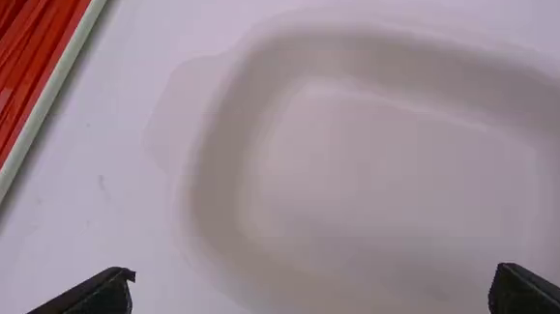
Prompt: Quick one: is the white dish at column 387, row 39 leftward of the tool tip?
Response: Nope

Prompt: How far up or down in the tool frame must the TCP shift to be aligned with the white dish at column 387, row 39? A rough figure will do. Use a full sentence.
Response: The up/down move of the end effector in its own frame that lines it up with the white dish at column 387, row 39 is 4 centimeters up.

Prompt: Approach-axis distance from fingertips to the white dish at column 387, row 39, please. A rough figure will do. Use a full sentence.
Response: The forward offset of the white dish at column 387, row 39 from the gripper's fingertips along the approach axis is 12 centimeters.

